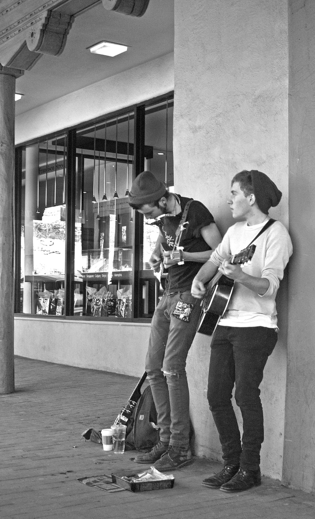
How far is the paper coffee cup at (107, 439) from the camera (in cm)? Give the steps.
Edges: (106, 428), (107, 450)
Actual span ≈ 17.0 cm
Span in the image = √((107 − 106)² + (450 − 428)²) = 22 px
Focal length ≈ 630 px
Distance from the camera = focal length × actual span / span in the image = 630 × 17.0 / 22 = 486.8 cm
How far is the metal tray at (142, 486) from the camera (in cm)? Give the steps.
Edges: (112, 481), (174, 479)
Actual span ≈ 38.2 cm
Span in the image = √((174 − 112)² + (481 − 479)²) = 62 px
Distance from the camera = focal length × actual span / span in the image = 630 × 38.2 / 62 = 388.2 cm
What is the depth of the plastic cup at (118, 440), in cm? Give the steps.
Edges: (119, 423), (118, 453)
Actual span ≈ 22.9 cm
Span in the image = √((119 − 118)² + (453 − 423)²) = 30 px
Distance from the camera = focal length × actual span / span in the image = 630 × 22.9 / 30 = 480.9 cm
